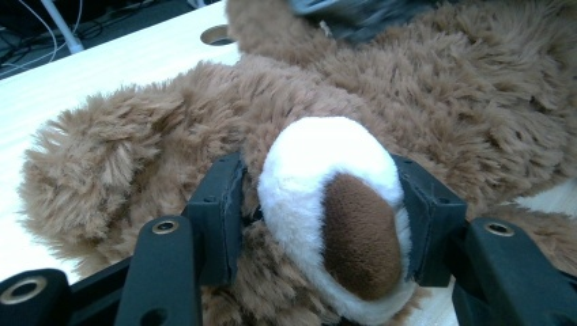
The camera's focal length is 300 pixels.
Operator: distance camera the surface at [349, 268]
Give it in centimetres. Return JSON.
Robot: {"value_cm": 7.3}
Operator: Does the gap between the lens and the surface at [489, 171] exceed 20 cm? Return JSON.
Robot: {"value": false}
Operator: depth from camera for the surface at [447, 103]
Give it in centimetres. Return JSON.
Robot: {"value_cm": 10.6}
